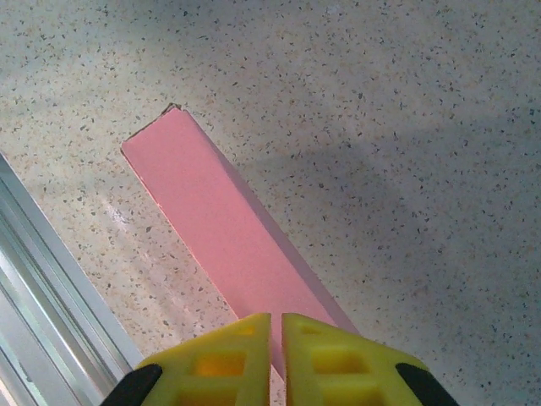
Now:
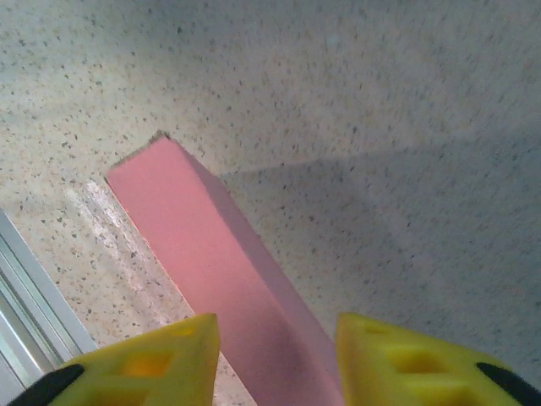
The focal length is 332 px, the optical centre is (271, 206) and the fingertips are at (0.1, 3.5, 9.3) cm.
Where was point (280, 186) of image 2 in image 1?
[289, 156]
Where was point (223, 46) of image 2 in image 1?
[227, 24]
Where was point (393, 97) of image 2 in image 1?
[398, 61]
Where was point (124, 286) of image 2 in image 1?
[141, 260]
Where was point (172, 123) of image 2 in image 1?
[182, 101]
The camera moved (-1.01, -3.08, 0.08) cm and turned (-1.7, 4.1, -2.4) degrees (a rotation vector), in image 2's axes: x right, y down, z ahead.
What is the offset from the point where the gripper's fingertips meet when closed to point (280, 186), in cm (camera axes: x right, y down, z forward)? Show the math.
Same point in image 1: (289, 156)
Lens distortion: small
Without the rotation = (289, 156) rotated by (1.7, -4.1, 2.4) degrees = (268, 146)
Disparity in y = 146 - 186 = -40 px
Pixels from centre = 146 - 206 = -60 px
Depth = (focal length * move down - pixels from centre * move ahead) / disparity = (332 * (-3.08) - (-60) * 0.08) / (-40) = (-1022.56 - (-4.8)) / (-40) = -1017.76 / (-40) = 25.4 cm
Right of the camera = (x - centre x) * depth / focal length = (280 - 271) * 25.4 / 332 = 0.7 cm
Down from the camera = (y - centre y) * depth / focal length = (186 - 206) * 25.4 / 332 = -1.5 cm
Offset = (right, down, depth) - fingertips = (0.7, -1.5, 25.4) - (0.1, 3.5, 9.3) = (0.6, -5.0, 16.1) cm
Between the fingers? no
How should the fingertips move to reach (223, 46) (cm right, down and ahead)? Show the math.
Same point in image 1: (227, 24)
Lens distortion: small
Without the rotation = (227, 24) rotated by (1.7, -4.1, 2.4) degrees = (210, 7)
Disparity in y = 7 - 46 = -39 px
Pixels from centre = 7 - 206 = -199 px
Depth = (focal length * move down - pixels from centre * move ahead) / disparity = (332 * (-3.08) - (-199) * 0.08) / (-39) = (-1022.56 - (-15.92)) / (-39) = -1006.64 / (-39) = 25.8 cm
Right of the camera ~ -3.7 cm
Down from the camera ~ -12.6 cm
Offset = (right, down, depth) - fingertips = (-3.7, -12.6, 25.8) - (0.1, 3.5, 9.3) = (-3.8, -16.1, 16.5) cm
Between the fingers? no
